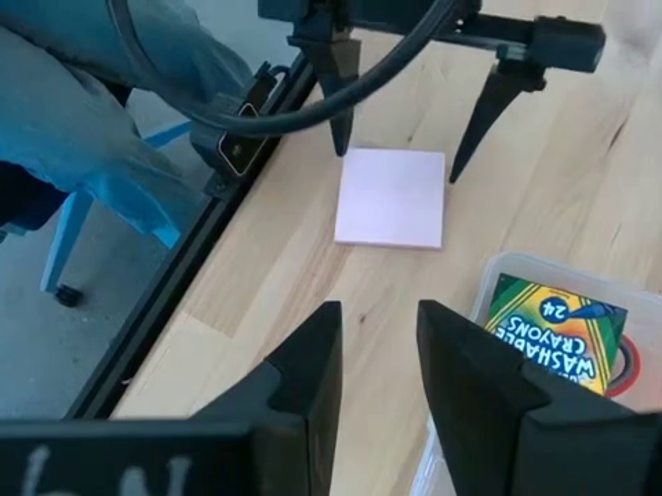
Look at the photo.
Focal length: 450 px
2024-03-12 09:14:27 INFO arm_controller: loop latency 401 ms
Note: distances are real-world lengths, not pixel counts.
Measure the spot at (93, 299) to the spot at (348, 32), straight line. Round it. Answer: 47 inches
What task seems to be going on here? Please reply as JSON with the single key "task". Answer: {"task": "picking up the pale pink square pad with a robot gripper"}
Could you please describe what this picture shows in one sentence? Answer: Black robot grippers are over a light wooden table that holds a pale pink square pad and a clear plastic container with a box of crayons in it.
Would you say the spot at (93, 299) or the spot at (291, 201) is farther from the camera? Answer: The spot at (93, 299)
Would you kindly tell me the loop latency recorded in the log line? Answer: 401 ms
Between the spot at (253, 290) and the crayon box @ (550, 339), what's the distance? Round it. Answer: 8 inches
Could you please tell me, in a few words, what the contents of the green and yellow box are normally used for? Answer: Drawing and coloring
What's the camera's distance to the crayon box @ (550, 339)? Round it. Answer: 9 inches
